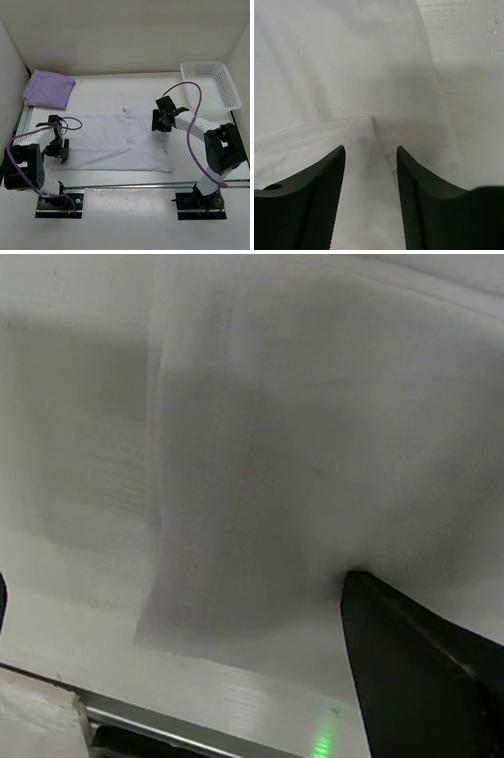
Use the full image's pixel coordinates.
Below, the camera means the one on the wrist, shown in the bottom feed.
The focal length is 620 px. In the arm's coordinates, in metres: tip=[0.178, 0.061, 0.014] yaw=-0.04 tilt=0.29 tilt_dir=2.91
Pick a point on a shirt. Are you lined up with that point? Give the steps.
Shirt: at (236, 509)
Going straight down, the gripper lands at: (185, 545)
Offset right in the image ≈ 0.012 m
Offset up in the image ≈ 0.018 m
Image right, in the arm's axes = (cos(yaw), sin(yaw)) = (cos(-0.04), sin(-0.04)) = (0.999, -0.040)
Image up, in the arm's axes = (-sin(yaw), cos(yaw)) = (0.040, 0.999)
Move = offset right × image right + offset up × image up = 0.012 × (0.999, -0.040) + 0.018 × (0.040, 0.999) = (0.013, 0.018) m
Target = tip + move = (0.178, 0.061) + (0.013, 0.018) = (0.191, 0.079) m
Distance to move = √(0.013² + 0.018²) = 0.022 m
Lined up (within 0.02 m)? 0.022 ≥ 0.02, so no
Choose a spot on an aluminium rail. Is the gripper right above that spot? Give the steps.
Aluminium rail: at (237, 749)
Going straight down, the gripper lands at: (185, 545)
Offset right in the image ≈ 0.019 m
Offset up in the image ≈ -0.125 m
Image right, in the arm's axes = (cos(yaw), sin(yaw)) = (cos(-0.04), sin(-0.04)) = (0.999, -0.040)
Image up, in the arm's axes = (-sin(yaw), cos(yaw)) = (0.040, 0.999)
Move = offset right × image right + offset up × image up = 0.019 × (0.999, -0.040) + (-0.125) × (0.040, 0.999) = (0.014, -0.126) m
Target = tip + move = (0.178, 0.061) + (0.014, -0.126) = (0.192, -0.065) m
Distance to move = √(0.014² + (-0.126)²) = 0.127 m
Lined up (within 0.02 m)? 0.127 ≥ 0.02, so no
